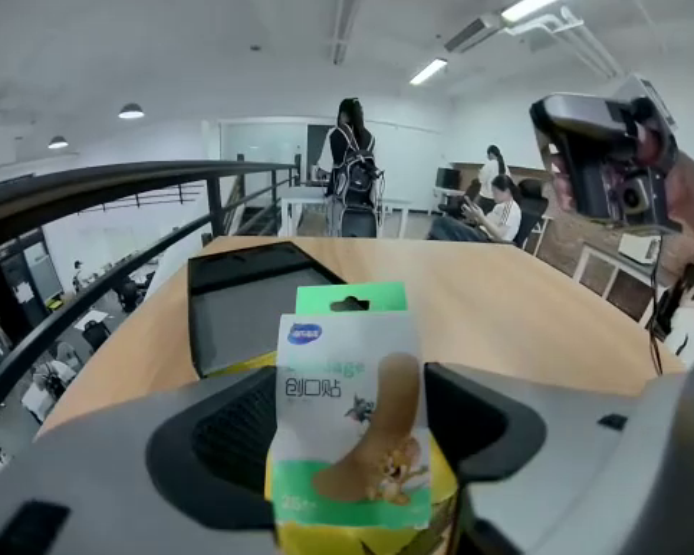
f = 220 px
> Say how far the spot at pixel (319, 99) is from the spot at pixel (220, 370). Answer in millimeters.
5520 mm
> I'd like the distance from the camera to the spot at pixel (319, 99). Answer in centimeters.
392.4 cm
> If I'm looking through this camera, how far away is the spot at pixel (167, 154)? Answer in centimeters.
389.8 cm
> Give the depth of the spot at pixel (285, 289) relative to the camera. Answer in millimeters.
312 mm
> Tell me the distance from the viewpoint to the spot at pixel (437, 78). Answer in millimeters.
3445 mm
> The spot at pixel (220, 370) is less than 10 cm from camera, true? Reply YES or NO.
NO
